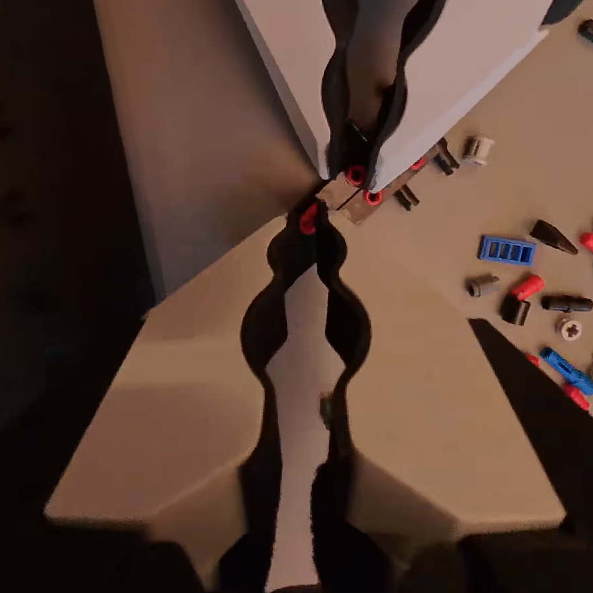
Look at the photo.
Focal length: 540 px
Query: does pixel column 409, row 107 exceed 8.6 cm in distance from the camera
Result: Yep.
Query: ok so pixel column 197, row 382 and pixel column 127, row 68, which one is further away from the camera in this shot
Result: My answer is pixel column 127, row 68.
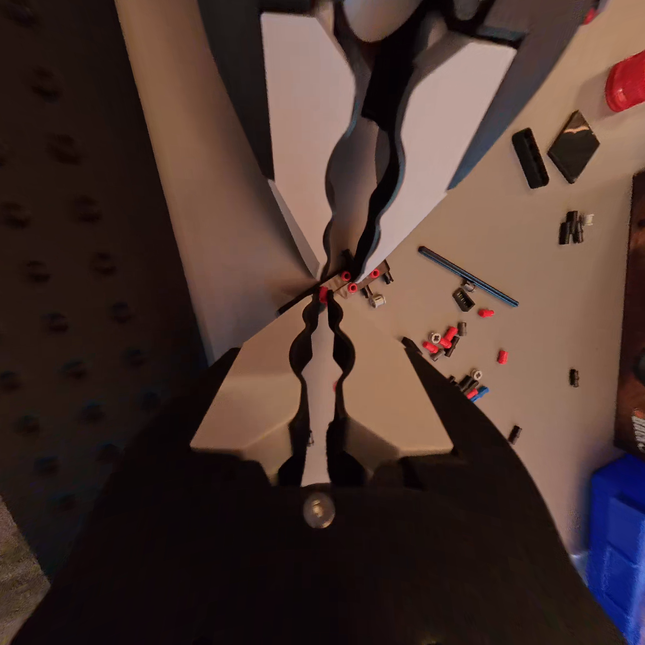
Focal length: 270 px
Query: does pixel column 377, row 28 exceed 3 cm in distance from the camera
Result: Yep.
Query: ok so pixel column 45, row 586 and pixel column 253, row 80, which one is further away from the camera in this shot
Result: My answer is pixel column 45, row 586.
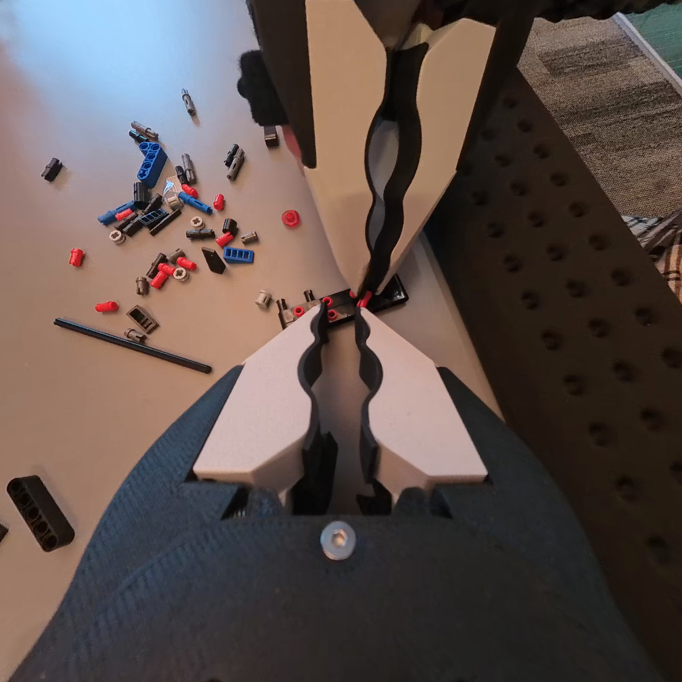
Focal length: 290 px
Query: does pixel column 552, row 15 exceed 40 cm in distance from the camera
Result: Nope.
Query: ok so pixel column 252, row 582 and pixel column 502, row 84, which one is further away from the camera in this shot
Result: My answer is pixel column 502, row 84.
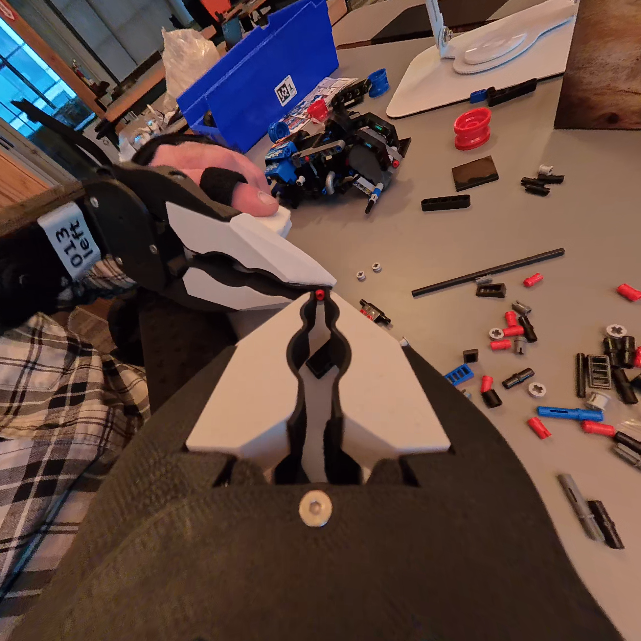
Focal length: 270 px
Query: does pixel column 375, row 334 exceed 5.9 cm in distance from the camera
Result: Yep.
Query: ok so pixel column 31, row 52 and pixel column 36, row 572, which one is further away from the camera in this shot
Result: My answer is pixel column 31, row 52.
